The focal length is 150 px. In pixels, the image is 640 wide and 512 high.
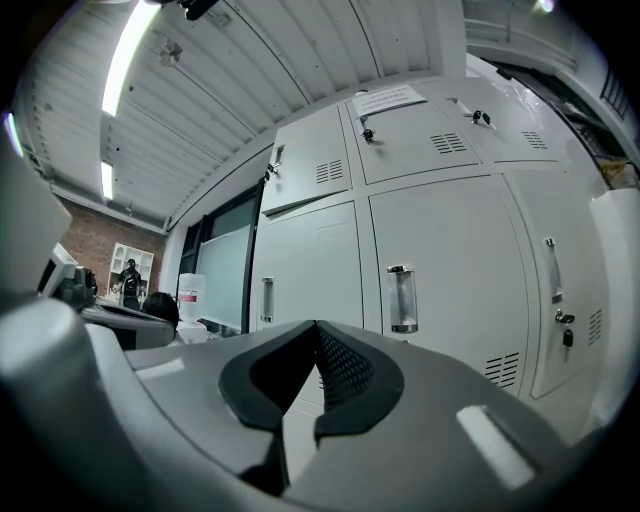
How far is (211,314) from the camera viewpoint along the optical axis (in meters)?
1.771

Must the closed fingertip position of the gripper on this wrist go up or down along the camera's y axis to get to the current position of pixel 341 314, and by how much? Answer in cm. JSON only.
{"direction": "down", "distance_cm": 5.8}

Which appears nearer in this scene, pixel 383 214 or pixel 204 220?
pixel 383 214

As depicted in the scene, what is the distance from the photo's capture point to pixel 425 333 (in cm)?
18.7

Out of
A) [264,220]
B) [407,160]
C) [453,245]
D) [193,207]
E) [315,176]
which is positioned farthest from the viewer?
[193,207]

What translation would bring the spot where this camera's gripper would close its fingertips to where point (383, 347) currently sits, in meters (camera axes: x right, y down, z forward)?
(0.039, -0.005, -0.041)

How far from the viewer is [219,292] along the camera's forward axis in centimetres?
176.3

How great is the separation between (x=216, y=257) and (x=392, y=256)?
2.437 m

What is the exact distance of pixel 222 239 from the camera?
2.047 metres

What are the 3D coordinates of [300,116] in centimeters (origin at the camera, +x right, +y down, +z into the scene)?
(-18.6, -135.2, 119.4)

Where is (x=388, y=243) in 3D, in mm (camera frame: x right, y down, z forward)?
(120, -16, 248)

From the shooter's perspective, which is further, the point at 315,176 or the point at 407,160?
the point at 315,176

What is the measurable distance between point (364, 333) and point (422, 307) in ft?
0.587

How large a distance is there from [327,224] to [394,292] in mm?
185

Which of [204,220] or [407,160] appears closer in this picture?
[407,160]

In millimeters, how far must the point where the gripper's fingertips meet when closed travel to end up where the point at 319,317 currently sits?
181

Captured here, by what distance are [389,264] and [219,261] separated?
90.55 inches

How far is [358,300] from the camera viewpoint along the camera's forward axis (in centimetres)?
24.9

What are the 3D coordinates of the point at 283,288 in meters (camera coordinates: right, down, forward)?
(-0.080, 0.081, 0.328)

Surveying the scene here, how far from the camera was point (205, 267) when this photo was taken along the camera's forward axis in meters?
2.134

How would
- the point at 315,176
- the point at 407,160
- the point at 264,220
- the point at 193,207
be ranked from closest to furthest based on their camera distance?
the point at 407,160 < the point at 315,176 < the point at 264,220 < the point at 193,207

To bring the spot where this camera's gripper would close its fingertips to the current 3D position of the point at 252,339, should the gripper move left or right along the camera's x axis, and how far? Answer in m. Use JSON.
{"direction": "left", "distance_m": 0.029}

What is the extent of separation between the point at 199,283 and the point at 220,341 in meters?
1.583

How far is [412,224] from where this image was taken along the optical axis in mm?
235

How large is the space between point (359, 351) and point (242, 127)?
2132 mm

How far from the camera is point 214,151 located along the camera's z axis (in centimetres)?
155.2

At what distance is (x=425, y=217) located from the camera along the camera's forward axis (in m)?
0.226
